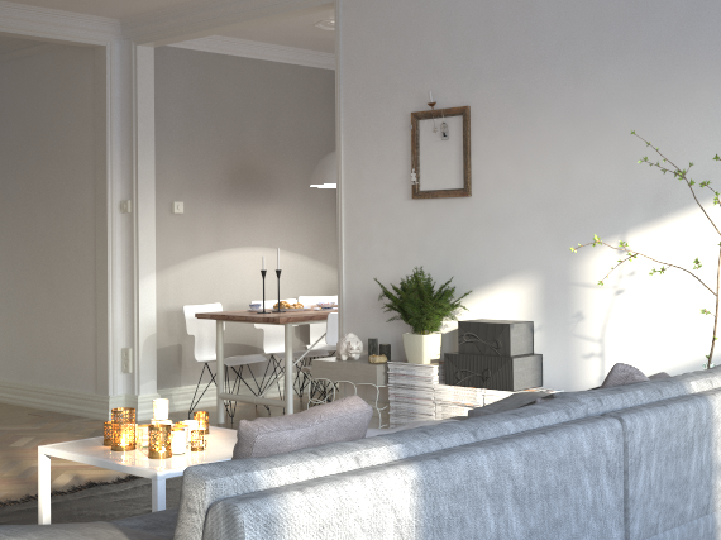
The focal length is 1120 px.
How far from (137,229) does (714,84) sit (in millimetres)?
4339

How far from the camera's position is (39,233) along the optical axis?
846 cm

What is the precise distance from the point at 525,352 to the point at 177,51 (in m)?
4.03

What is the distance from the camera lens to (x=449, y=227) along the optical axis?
5.88 metres

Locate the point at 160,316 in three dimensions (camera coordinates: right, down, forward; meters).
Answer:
(-1.45, 0.34, 8.15)

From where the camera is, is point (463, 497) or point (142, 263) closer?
point (463, 497)

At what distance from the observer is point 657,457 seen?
3.48 m

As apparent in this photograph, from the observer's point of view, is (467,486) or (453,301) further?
(453,301)

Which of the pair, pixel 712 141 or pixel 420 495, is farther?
pixel 712 141

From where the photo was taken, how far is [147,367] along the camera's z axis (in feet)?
25.9

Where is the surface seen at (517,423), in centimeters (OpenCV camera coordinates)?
(44, 42, 314)

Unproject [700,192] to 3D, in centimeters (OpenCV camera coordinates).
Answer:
(149, -34, 490)

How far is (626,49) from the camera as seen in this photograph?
5121 millimetres

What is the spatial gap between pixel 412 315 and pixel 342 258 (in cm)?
84

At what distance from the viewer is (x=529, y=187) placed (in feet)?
18.1

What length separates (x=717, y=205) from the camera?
4.84m

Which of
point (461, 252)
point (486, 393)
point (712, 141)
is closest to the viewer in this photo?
point (712, 141)

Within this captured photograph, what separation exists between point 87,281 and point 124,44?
170cm

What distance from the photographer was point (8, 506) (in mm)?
5292

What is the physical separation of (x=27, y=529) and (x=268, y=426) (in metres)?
0.74

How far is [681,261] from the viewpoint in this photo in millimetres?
4972

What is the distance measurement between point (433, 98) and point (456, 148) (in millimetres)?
318

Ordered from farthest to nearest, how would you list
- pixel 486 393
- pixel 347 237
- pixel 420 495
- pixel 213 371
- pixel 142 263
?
1. pixel 213 371
2. pixel 142 263
3. pixel 347 237
4. pixel 486 393
5. pixel 420 495
